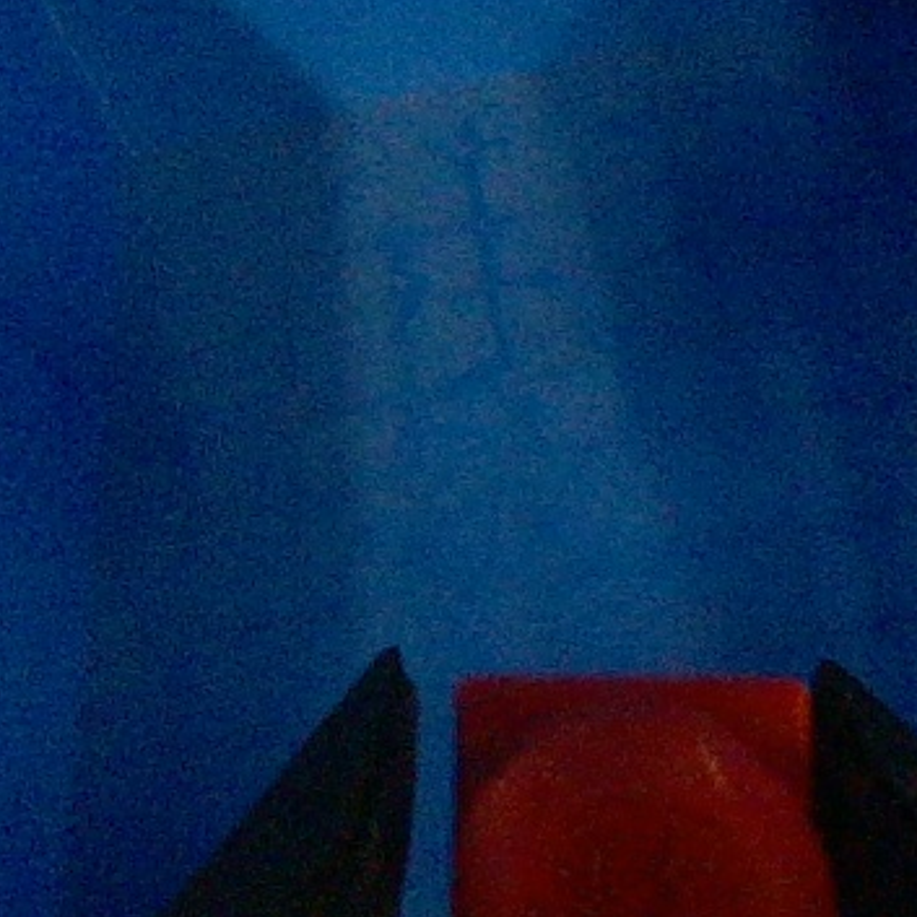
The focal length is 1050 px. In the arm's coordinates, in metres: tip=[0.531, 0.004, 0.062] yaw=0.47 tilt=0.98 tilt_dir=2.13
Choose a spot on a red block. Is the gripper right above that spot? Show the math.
Red block: pixel (632, 866)
Spot straight below the gripper: (596, 681)
Error right in the picture ≈ 0.003 m
Error up in the picture ≈ -0.017 m
Picture right, in the arm's axes = (cos(yaw), sin(yaw)) = (cos(0.47), sin(0.47)) = (0.892, 0.453)
Picture up, in the arm's axes = (-sin(yaw), cos(yaw)) = (-0.453, 0.892)
Move = error right × picture right + error up × picture up = 0.003 × (0.892, 0.453) + (-0.017) × (-0.453, 0.892) = (0.010, -0.014) m
Goal = tip + move = (0.531, 0.004) + (0.010, -0.014) = (0.541, -0.010) m
Length of the move = √(0.010² + (-0.014)²) = 0.017 m
Lined up (within 0.02 m)? 0.017 < 0.02, so yes
